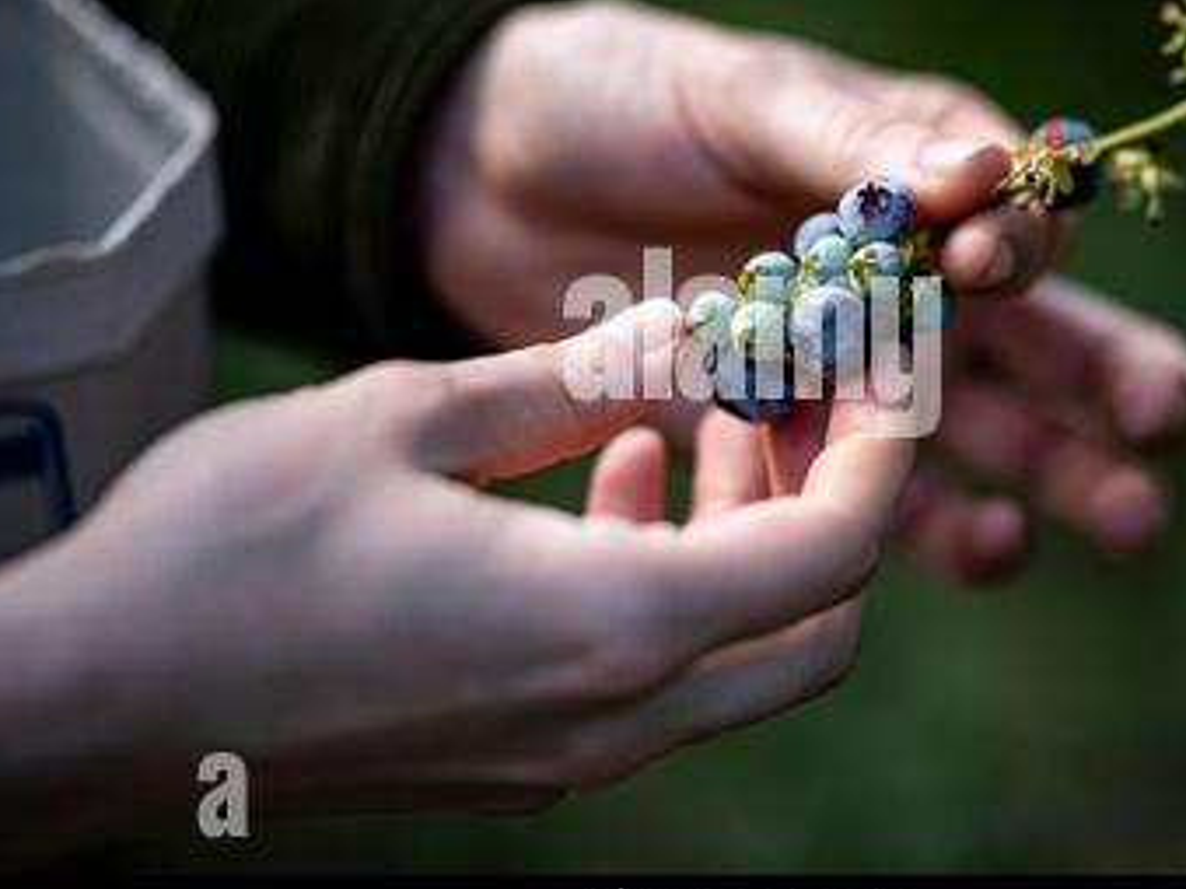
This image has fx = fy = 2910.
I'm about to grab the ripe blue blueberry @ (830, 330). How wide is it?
Probably around 0.6 inches.

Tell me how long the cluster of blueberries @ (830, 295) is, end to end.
around 3.1 inches

